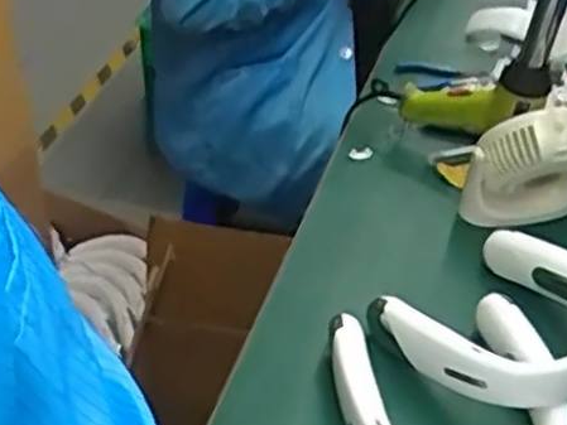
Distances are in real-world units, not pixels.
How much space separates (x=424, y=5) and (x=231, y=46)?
28.3cm

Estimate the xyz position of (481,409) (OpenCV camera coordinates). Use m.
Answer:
(0.180, 0.179, 0.776)

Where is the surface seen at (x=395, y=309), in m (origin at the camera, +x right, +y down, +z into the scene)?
(0.104, 0.091, 0.801)

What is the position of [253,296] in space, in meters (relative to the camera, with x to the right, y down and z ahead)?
(-0.042, 0.120, 1.216)

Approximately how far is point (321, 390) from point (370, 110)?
0.398 metres

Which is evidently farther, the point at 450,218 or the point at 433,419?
the point at 450,218

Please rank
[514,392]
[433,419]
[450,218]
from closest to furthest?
[514,392] < [433,419] < [450,218]

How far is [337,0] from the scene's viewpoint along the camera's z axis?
4.199 feet

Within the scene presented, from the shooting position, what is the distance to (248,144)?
142.3 centimetres

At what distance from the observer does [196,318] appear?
1.245 metres

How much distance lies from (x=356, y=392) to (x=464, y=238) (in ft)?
0.913

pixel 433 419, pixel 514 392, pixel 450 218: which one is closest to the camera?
pixel 514 392

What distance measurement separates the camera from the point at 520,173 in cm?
87.4

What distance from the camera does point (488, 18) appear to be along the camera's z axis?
1.164m

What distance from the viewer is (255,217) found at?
1.585 m

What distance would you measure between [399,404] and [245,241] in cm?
47.3

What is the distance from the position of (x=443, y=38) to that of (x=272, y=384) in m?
0.607

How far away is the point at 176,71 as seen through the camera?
1268 millimetres

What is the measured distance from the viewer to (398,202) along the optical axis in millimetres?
987

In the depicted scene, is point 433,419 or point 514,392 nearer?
point 514,392

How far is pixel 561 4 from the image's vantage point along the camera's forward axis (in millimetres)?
844

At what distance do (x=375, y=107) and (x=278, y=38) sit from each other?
277mm
